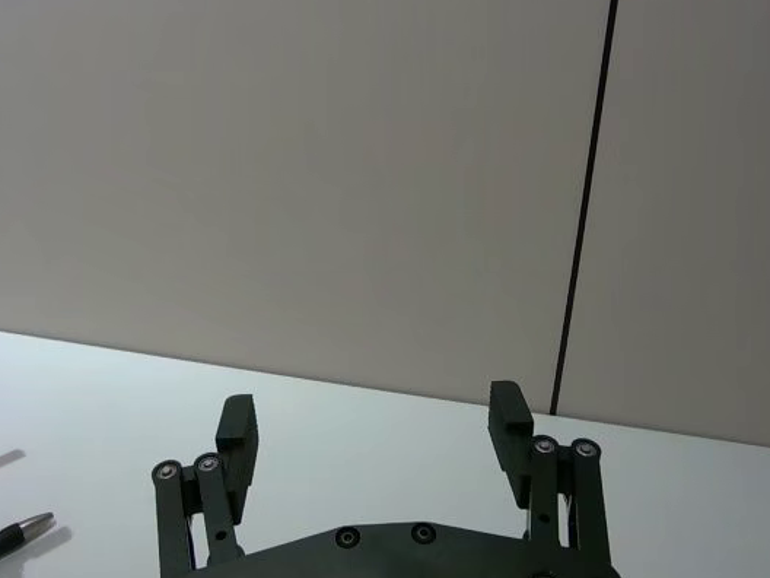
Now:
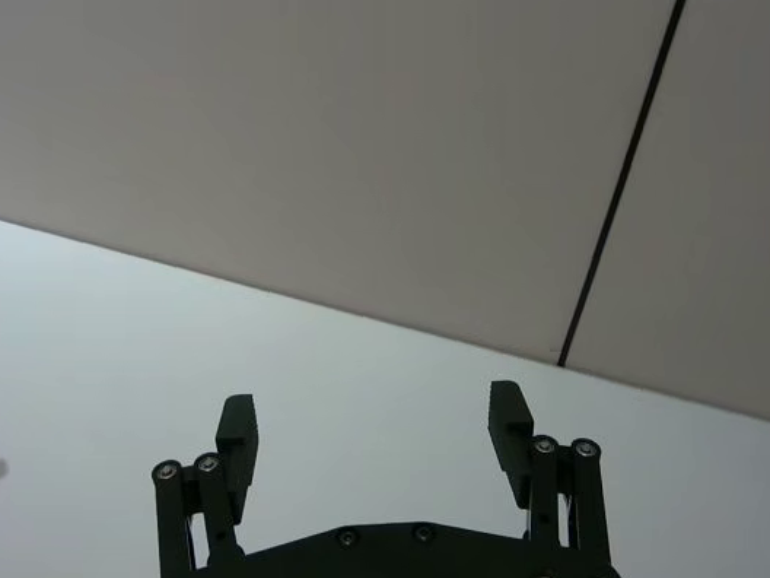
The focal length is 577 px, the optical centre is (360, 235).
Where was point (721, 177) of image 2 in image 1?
[650, 232]
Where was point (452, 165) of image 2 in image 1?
[446, 243]
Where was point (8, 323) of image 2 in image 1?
[50, 417]
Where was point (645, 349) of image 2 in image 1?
[620, 389]
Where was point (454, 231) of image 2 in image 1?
[451, 299]
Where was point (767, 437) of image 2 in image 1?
[734, 456]
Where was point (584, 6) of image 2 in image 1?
[532, 115]
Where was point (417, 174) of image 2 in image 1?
[418, 253]
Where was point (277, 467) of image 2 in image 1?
[319, 517]
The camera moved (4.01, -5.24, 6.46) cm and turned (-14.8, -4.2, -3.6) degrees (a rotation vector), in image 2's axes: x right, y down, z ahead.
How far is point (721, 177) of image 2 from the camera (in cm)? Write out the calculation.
In image 1: (650, 232)
Lens distortion: small
Corrected for the turn = (650, 232) rotated by (14.8, 4.2, 3.6) degrees = (720, 97)
Shift in y = 97 - 177 = -80 px
Pixels from centre = 97 - 235 = -138 px
Depth = (focal length · move down - pixels from centre · move ahead) / shift = (577 · (-5.24) - (-138) · 6.46) / (-80) = (-3023.48 - (-891.48)) / (-80) = -2132 / (-80) = 26.6 cm
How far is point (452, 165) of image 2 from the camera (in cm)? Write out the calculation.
In image 1: (446, 243)
Lens distortion: small
Corrected for the turn = (446, 243) rotated by (14.8, 4.2, 3.6) degrees = (497, 97)
Shift in y = 97 - 165 = -68 px
Pixels from centre = 97 - 235 = -138 px
Depth = (focal length · move down - pixels from centre · move ahead) / shift = (577 · (-5.24) - (-138) · 6.46) / (-68) = (-3023.48 - (-891.48)) / (-68) = -2132 / (-68) = 31.4 cm
